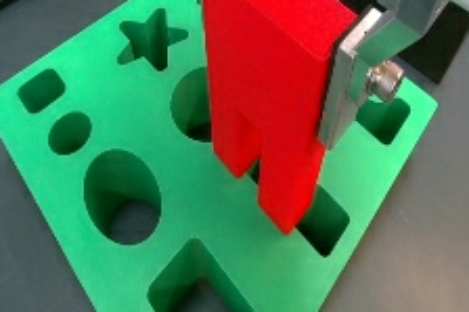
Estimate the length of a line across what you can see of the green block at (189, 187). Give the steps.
Physical span: about 24.1 cm
Edge pixels: (10, 82), (339, 275)
Apparent span = sqrt((339 - 10)^2 + (275 - 82)^2) = 381 px
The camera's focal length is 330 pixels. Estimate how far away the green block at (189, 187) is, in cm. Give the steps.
Depth = focal length * physical span / apparent span = 330 * 24.1 / 381 = 20.9 cm
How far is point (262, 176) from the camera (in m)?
0.17
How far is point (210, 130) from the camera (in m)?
0.28
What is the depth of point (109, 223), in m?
0.24
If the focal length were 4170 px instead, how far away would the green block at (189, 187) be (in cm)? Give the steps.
Depth = focal length * physical span / apparent span = 4170 * 24.1 / 381 = 263.8 cm
